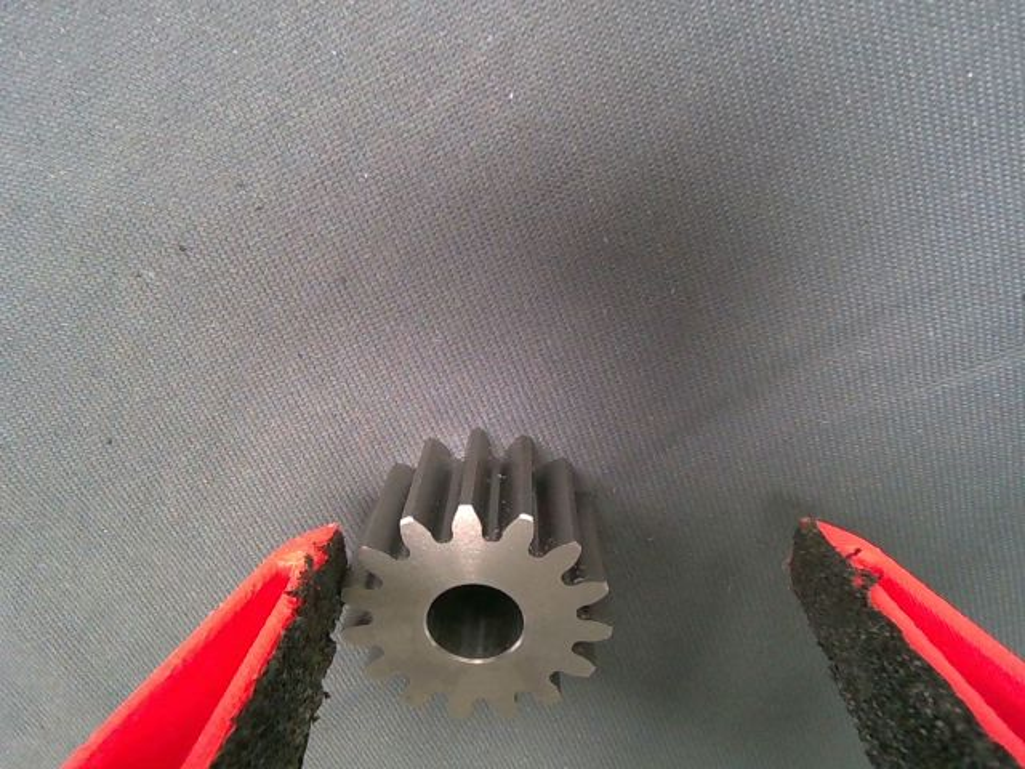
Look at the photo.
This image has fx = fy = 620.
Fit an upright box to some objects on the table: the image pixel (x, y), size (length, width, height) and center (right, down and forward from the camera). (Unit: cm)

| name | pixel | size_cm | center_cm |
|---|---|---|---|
| metal gear | [476, 577] | [3.8, 3.7, 2.6] | [-0.5, 3.0, 10.2] |

